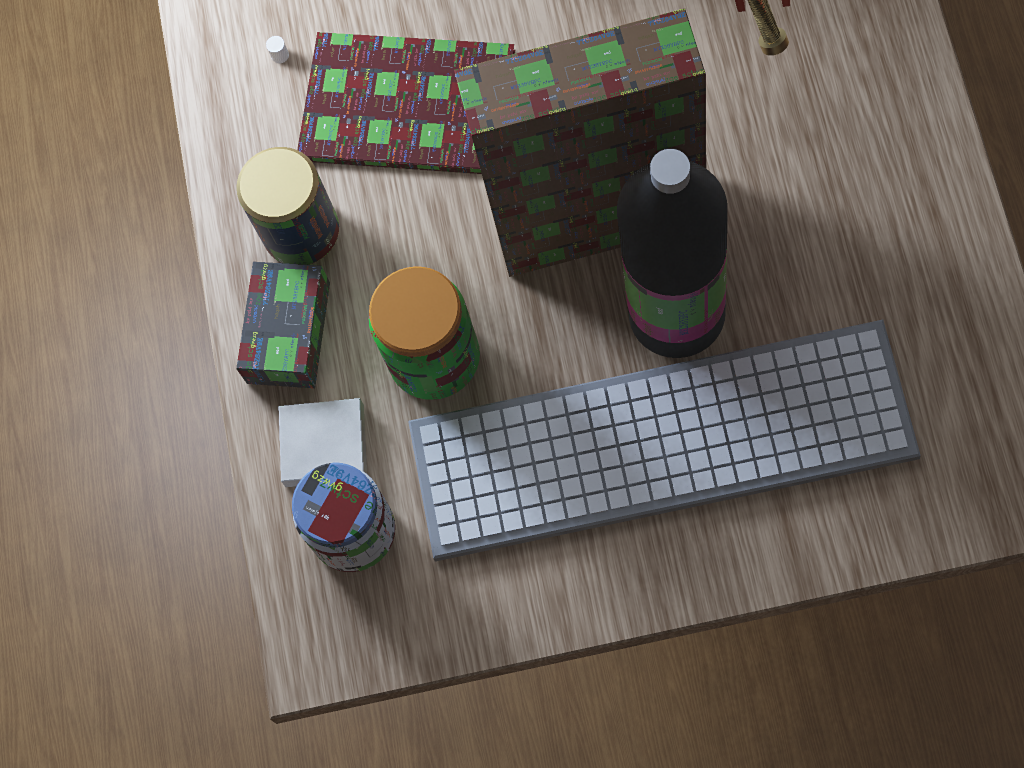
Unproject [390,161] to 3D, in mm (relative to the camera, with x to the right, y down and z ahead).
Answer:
(-115, -210, 1809)

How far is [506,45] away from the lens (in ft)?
6.026

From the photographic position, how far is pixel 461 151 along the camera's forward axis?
1.805 m

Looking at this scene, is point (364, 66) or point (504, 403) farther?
point (364, 66)

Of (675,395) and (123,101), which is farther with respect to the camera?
(123,101)

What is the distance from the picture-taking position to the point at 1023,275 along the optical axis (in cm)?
172.4

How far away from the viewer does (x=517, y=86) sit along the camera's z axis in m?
1.503

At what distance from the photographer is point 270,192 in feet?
5.582

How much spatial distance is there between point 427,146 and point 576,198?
0.728 ft

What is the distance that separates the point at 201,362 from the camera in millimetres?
2573

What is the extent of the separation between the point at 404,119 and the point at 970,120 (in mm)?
529

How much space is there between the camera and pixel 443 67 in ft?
6.022

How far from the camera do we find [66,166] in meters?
2.688

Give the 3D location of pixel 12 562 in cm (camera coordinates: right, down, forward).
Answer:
(-65.3, 23.3, 250.9)

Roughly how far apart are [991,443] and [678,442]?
27.3 centimetres

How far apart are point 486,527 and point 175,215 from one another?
3.681 ft
